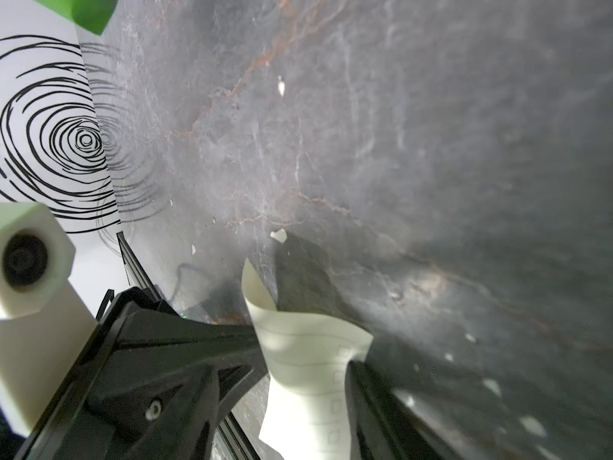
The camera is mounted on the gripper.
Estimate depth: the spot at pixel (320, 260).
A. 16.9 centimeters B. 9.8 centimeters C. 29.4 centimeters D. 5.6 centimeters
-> B. 9.8 centimeters
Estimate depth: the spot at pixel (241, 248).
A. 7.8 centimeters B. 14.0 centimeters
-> B. 14.0 centimeters
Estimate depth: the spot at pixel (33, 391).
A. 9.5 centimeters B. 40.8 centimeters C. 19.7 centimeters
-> A. 9.5 centimeters
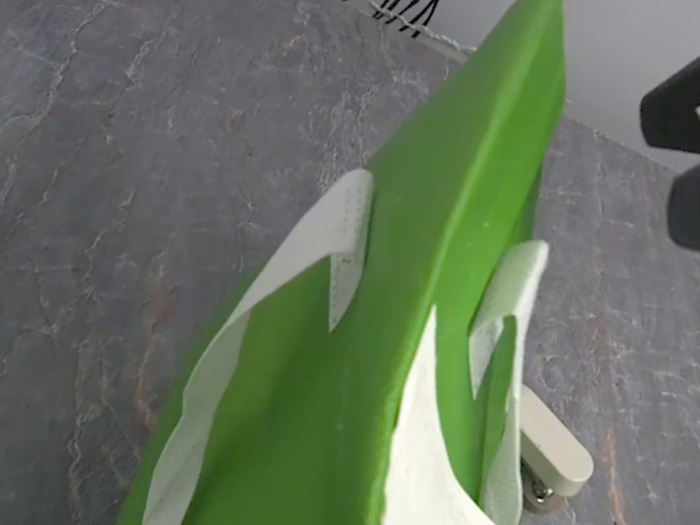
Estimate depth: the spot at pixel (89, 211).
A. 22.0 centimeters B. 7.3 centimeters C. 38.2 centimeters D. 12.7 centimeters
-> C. 38.2 centimeters
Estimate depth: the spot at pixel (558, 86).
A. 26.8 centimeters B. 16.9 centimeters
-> B. 16.9 centimeters
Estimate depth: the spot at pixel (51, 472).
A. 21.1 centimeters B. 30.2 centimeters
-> B. 30.2 centimeters
